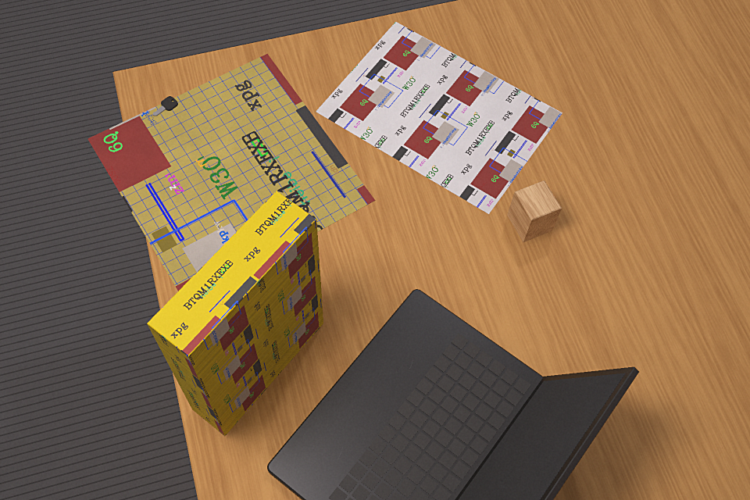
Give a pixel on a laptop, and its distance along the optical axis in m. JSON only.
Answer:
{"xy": [445, 419], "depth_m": 1.092}

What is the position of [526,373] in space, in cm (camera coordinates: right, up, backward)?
(19.1, -15.5, -112.2)

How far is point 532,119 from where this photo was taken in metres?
1.313

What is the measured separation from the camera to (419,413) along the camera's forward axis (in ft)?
3.589

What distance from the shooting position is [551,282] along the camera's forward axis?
3.917 ft

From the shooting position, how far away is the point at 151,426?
5.667 feet

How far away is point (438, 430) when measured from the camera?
3.562 ft

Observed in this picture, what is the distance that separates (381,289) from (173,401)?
0.739m

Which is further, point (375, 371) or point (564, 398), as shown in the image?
point (375, 371)

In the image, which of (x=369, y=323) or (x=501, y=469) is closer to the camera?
(x=501, y=469)

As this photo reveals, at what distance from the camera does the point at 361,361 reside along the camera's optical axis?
1124mm

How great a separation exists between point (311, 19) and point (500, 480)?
4.887 feet

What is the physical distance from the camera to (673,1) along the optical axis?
1.426 meters

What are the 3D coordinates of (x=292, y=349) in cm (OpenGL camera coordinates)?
(-10.2, -12.4, -111.0)

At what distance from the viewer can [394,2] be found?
87.81 inches

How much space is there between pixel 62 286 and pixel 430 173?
0.955 m

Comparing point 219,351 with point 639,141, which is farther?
point 639,141

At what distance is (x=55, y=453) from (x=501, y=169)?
1027 mm
